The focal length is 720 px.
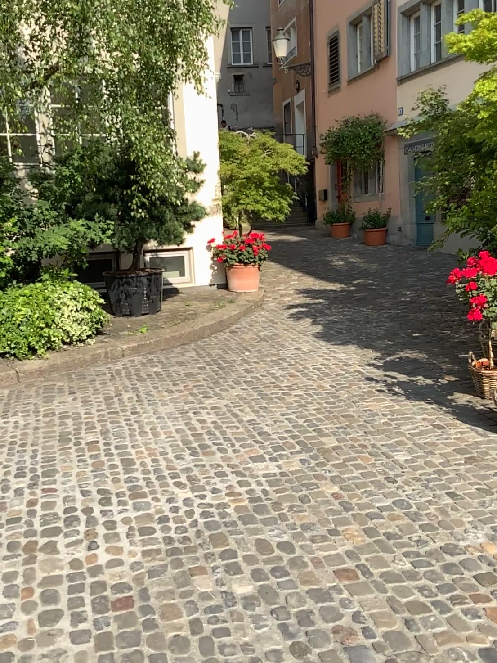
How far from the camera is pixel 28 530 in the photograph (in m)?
3.32

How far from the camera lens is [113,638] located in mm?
2499

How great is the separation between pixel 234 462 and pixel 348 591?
145 cm

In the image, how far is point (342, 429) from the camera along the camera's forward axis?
461 cm

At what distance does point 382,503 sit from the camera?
3.52 metres

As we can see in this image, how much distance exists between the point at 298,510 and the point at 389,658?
116 cm

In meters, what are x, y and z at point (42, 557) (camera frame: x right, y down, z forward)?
(-0.88, 0.97, 3.07)

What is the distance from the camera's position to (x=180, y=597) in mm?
2734

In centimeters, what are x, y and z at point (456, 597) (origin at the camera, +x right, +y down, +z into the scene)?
(78, 100, 269)

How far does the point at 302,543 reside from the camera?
314 centimetres

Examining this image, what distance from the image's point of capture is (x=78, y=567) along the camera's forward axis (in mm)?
2981

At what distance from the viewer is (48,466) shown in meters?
4.13

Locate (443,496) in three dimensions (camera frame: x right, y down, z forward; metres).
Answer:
(0.97, 0.82, 3.56)

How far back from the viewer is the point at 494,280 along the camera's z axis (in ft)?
14.3

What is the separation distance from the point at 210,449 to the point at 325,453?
2.27 ft
